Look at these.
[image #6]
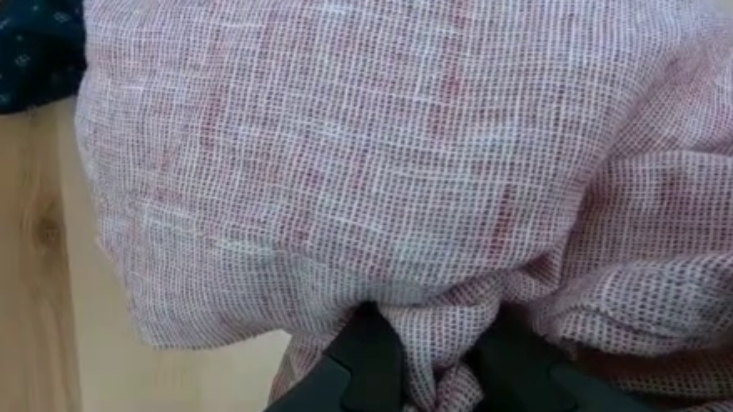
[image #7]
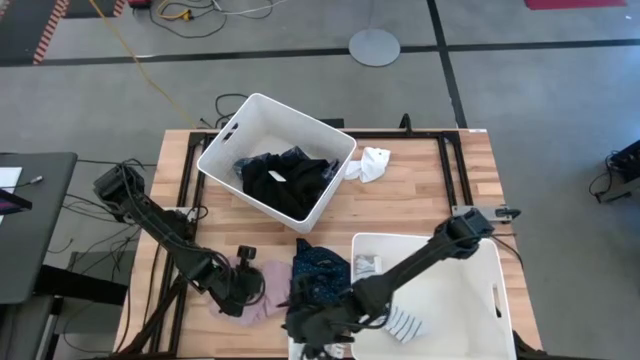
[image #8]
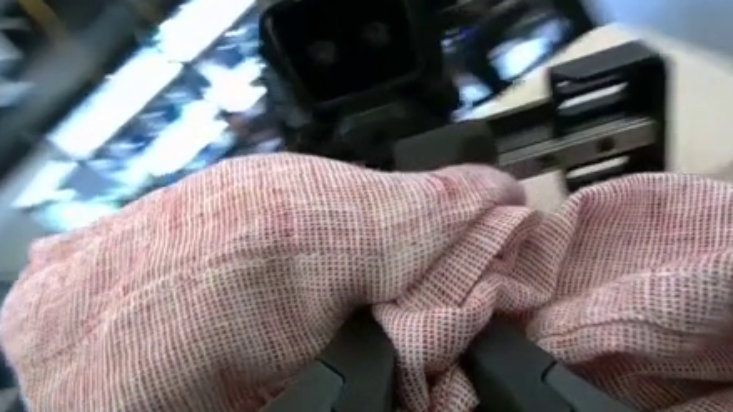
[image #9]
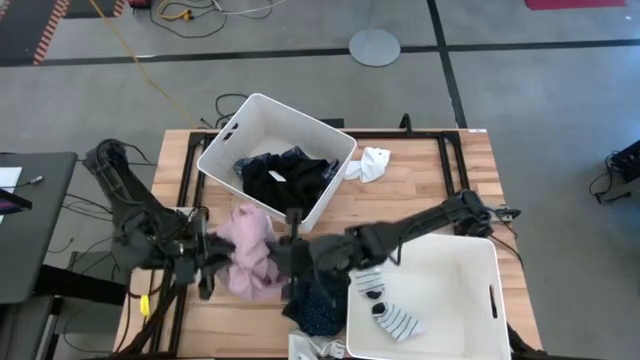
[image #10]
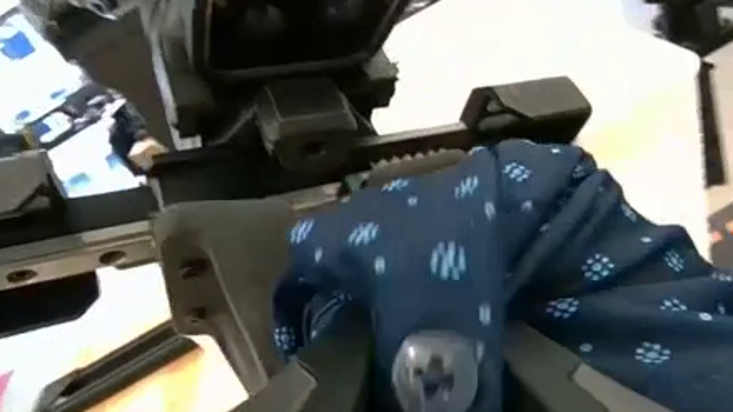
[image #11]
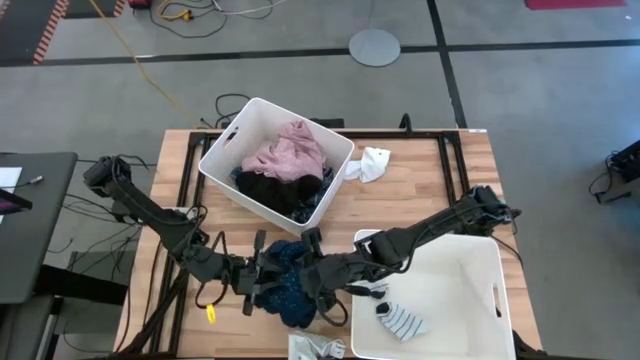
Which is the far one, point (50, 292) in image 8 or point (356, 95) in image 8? Point (356, 95) in image 8.
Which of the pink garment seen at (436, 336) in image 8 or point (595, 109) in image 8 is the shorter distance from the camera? The pink garment seen at (436, 336) in image 8.
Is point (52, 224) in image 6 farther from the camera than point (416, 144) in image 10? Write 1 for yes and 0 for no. 1
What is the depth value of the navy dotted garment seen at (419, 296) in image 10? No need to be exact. Around 8 centimetres.
